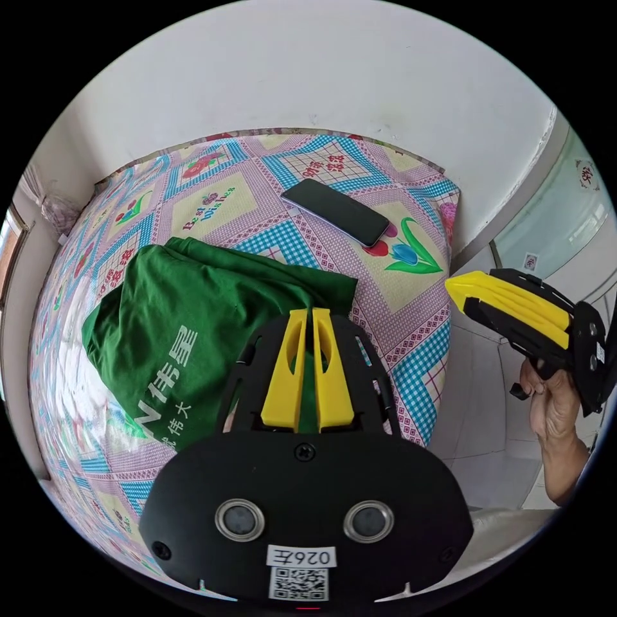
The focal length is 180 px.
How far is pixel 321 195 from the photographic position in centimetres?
30.2

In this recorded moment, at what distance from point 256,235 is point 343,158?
13.61 inches

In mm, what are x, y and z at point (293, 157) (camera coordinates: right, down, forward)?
(-45, -411, 372)

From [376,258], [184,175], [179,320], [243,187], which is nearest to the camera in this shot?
[179,320]

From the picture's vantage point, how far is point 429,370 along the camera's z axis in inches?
8.93

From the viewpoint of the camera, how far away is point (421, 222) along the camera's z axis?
0.320 metres

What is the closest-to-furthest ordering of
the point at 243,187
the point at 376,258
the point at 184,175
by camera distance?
the point at 376,258
the point at 243,187
the point at 184,175

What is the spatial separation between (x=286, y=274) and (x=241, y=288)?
64 mm

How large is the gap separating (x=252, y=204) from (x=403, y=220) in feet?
1.005

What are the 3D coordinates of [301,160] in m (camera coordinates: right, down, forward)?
(-0.022, -0.394, 0.367)

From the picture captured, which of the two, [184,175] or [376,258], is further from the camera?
[184,175]

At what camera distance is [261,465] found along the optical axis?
42 mm

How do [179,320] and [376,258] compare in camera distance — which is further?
[376,258]

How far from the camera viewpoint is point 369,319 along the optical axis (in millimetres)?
245

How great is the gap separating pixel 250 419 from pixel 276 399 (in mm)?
14

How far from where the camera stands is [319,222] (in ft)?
0.970

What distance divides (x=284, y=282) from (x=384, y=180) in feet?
1.229

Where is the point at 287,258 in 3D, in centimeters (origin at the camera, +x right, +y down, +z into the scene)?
(-3.5, -8.5, 26.9)

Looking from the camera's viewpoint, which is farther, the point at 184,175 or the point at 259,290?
the point at 184,175

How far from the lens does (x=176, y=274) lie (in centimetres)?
22.6

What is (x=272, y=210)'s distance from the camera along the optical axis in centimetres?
30.1

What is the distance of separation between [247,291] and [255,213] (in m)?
0.178

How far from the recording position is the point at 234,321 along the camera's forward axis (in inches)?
8.65
